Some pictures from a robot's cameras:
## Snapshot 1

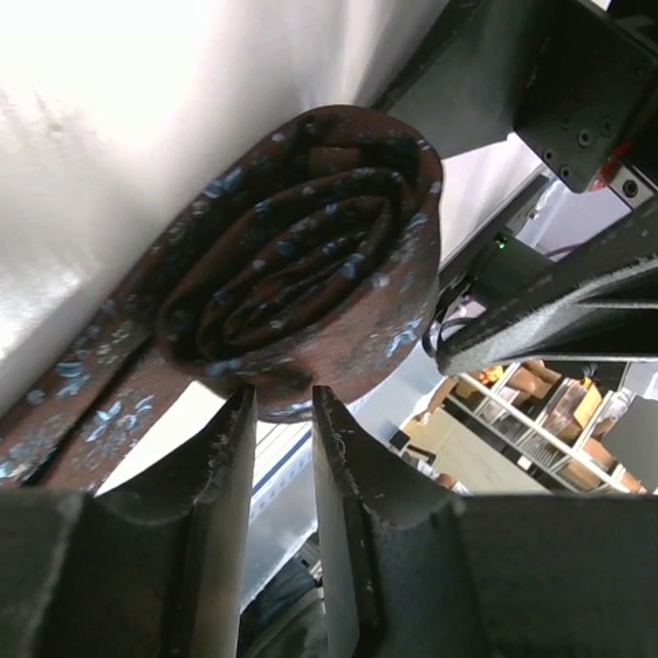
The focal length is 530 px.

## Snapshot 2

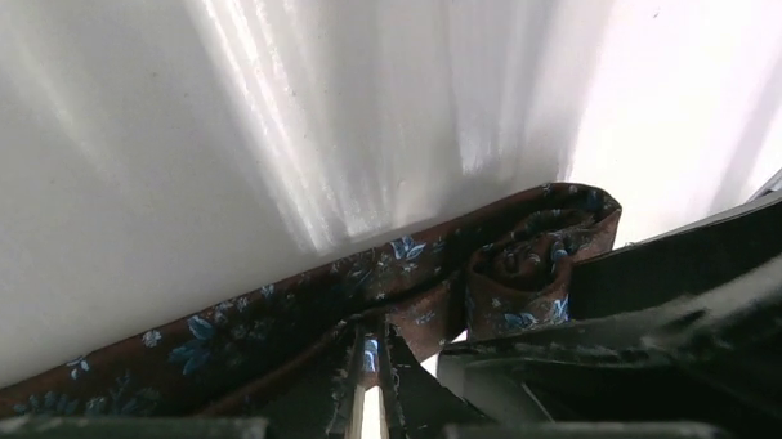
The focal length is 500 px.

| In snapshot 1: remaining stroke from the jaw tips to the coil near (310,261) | 2.1cm |
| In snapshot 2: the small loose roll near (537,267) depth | 16.7cm |
